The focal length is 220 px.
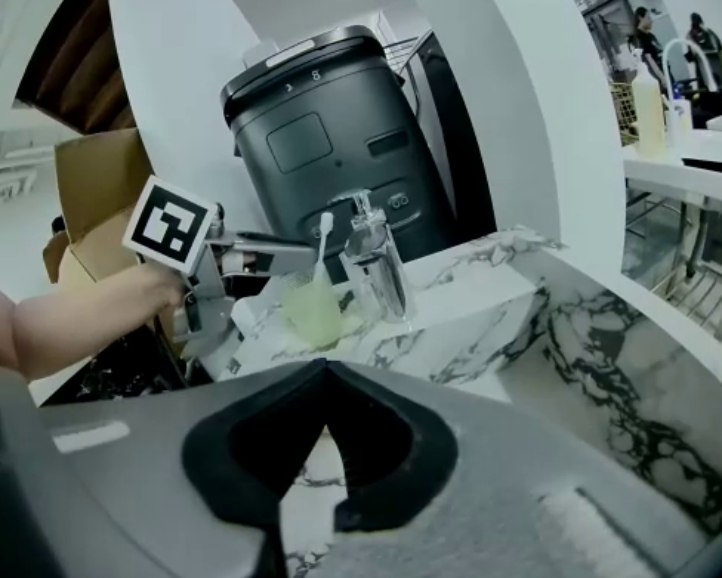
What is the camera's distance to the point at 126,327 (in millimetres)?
150

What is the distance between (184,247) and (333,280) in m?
0.52

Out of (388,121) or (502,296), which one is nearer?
(502,296)

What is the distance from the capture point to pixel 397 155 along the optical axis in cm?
52.0

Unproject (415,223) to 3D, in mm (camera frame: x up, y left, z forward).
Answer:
(177, -153, 601)

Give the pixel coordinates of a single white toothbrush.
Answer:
[323, 243]

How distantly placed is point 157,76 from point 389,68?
0.72 m

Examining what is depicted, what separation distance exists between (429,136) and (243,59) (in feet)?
4.91

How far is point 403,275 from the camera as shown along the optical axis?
275mm

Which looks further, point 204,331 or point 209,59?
point 209,59

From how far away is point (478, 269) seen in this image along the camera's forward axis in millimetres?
312

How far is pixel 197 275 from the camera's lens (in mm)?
157

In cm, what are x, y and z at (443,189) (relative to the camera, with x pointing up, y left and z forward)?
(28.0, -24.6, 60.1)

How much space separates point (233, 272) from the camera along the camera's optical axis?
7.66 inches

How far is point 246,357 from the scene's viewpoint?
0.27 meters

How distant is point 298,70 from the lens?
15.10 inches

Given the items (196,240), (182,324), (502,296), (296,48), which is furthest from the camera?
(296,48)

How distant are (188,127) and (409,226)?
0.77 m
